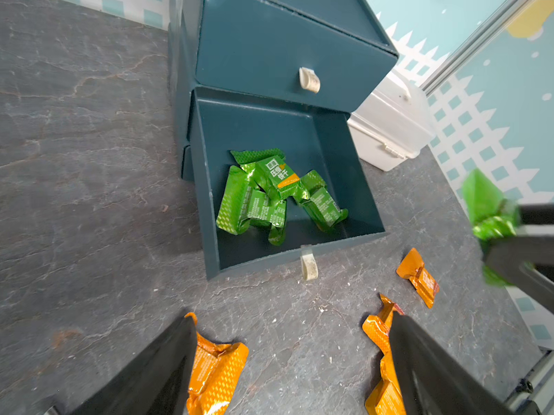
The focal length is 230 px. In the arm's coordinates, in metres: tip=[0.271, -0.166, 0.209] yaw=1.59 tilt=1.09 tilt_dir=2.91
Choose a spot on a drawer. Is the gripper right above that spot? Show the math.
Drawer: at (257, 42)
Spot straight below the gripper: (211, 348)
Gap right in the picture ≈ -0.029 m (as if seen from straight overhead; perspective puts the point's pixel right of the landing spot)
Gap up in the picture ≈ 0.189 m
Picture right, in the arm's axes = (cos(yaw), sin(yaw)) = (cos(1.59), sin(1.59)) = (-0.019, 1.000)
Picture up, in the arm's axes = (-sin(yaw), cos(yaw)) = (-1.000, -0.019)
Move = gap right * picture right + gap up * picture up = -0.029 * (-0.019, 1.000) + 0.189 * (-1.000, -0.019) = (-0.188, -0.033) m
New position = tip + move = (0.271, -0.166) + (-0.188, -0.033) = (0.083, -0.199) m
Length of the move = sqrt((-0.188)^2 + (-0.033)^2) = 0.191 m
Lined up (within 0.02 m)? 0.191 >= 0.02, so no
